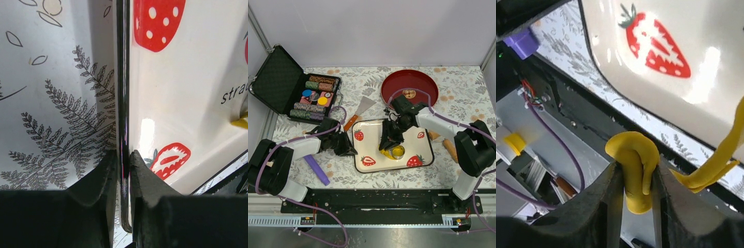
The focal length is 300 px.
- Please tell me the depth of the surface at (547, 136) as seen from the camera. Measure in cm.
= 63.9
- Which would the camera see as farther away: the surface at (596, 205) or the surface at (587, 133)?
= surface at (587, 133)
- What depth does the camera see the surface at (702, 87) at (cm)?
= 21.0
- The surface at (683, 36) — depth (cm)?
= 19.1
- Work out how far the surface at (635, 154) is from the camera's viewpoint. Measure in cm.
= 13.0
